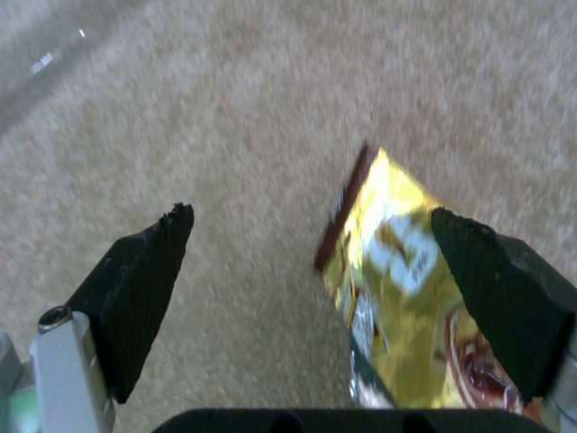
Give me the range from the camera to pixel x=295, y=265. In inches, please. Just the number.
6.8
Based on this photo, what's the distance between pixel x=295, y=265 and pixel x=511, y=213, in inches? Just the number.
4.7
Depth order question: does pixel x=93, y=38 come after pixel x=511, y=213 going away from the camera? Reply YES or NO.
YES.
Need depth of pixel x=180, y=348 from the camera. In inches, please. Just the number.
6.6
Give me the range from the camera to pixel x=272, y=292. In inches, please. Just the number.
6.7
What's the range from the camera to pixel x=554, y=173, in inches? Just the number.
6.4
